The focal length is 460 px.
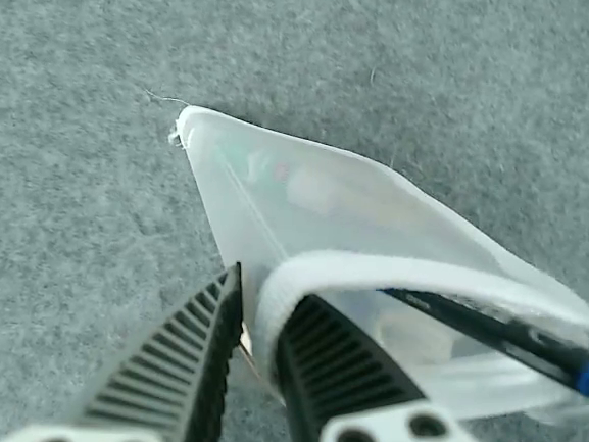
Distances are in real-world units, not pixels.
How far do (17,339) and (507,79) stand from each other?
411 millimetres

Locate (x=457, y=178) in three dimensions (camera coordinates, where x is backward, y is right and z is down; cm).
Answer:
(-36.1, 12.7, -3.3)

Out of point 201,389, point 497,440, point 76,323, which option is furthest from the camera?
point 497,440

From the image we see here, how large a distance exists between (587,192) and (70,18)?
0.423 metres

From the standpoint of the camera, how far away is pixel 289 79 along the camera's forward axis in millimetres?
342

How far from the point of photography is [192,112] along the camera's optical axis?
1.026 feet

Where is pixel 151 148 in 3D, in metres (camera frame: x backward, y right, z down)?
(-0.308, -0.095, -0.048)

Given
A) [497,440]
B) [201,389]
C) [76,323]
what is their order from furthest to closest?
1. [497,440]
2. [76,323]
3. [201,389]

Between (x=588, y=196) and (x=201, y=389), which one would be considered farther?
(x=588, y=196)

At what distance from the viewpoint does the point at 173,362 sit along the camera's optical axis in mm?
93

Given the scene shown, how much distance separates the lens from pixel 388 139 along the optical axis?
355 mm

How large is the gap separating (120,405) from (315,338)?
0.137ft

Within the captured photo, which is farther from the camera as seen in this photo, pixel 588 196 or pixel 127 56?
pixel 588 196

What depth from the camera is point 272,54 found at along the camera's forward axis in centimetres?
34.0

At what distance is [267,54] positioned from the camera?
1.113ft

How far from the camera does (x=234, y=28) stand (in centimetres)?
33.4

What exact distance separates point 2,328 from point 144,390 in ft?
0.787

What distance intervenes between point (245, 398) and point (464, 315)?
194mm

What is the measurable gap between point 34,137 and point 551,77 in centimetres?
40.9

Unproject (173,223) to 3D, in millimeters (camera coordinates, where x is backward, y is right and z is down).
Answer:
(-305, -81, 1)

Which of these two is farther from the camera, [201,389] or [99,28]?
[99,28]

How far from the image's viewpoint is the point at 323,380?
0.299 feet

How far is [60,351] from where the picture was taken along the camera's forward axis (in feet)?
0.914
